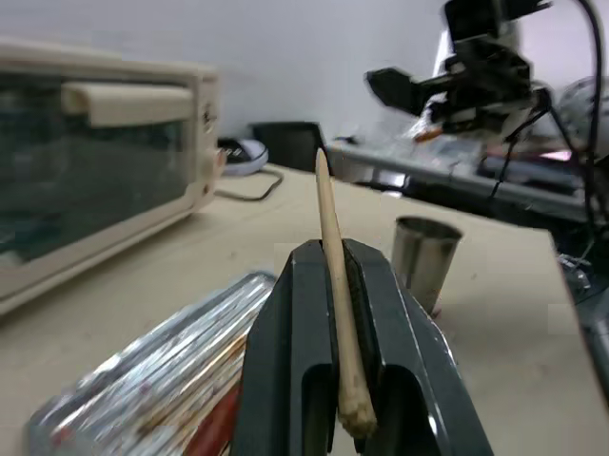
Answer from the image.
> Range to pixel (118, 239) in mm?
366 mm
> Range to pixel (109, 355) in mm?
251 mm
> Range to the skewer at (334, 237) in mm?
94 mm
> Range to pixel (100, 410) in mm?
211 mm
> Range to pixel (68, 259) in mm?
311 mm
